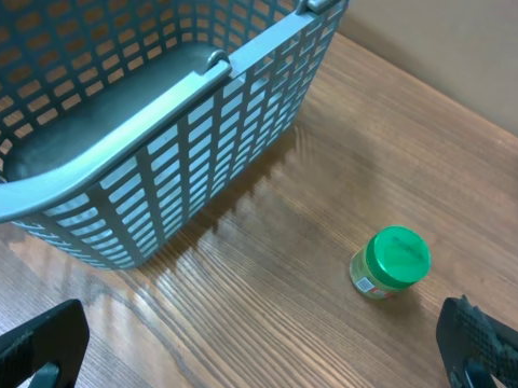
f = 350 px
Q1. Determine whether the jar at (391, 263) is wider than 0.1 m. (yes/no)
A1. no

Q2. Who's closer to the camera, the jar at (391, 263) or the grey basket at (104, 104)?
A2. jar

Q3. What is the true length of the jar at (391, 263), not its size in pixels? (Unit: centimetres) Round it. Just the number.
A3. 10

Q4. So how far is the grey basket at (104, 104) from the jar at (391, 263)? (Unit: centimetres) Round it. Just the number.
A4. 45

